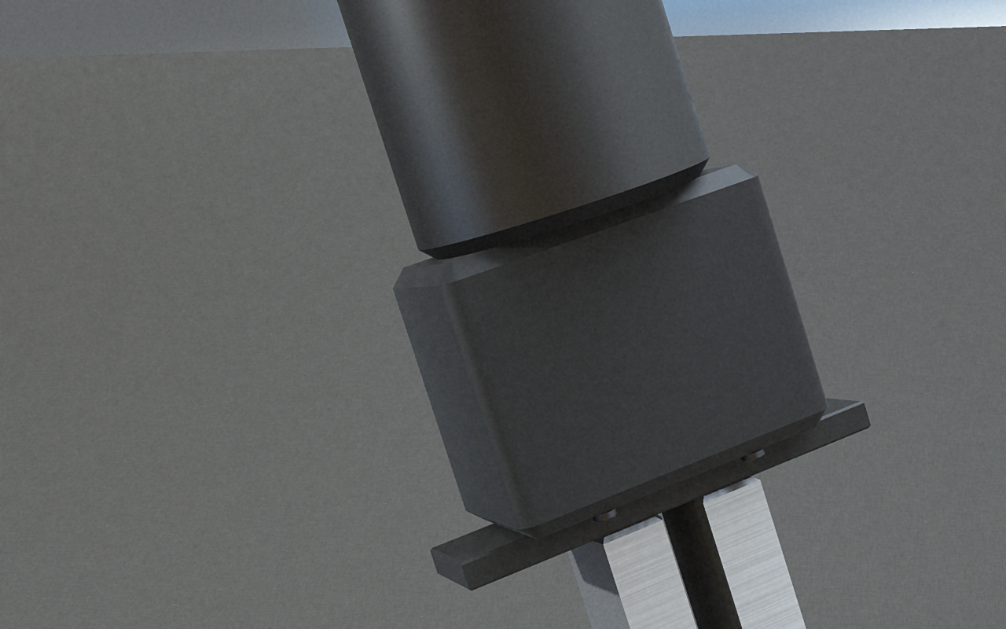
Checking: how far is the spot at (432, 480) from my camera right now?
roughly 8.2 feet
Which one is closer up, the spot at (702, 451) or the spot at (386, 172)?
the spot at (702, 451)
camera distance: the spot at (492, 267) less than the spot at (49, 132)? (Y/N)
Y
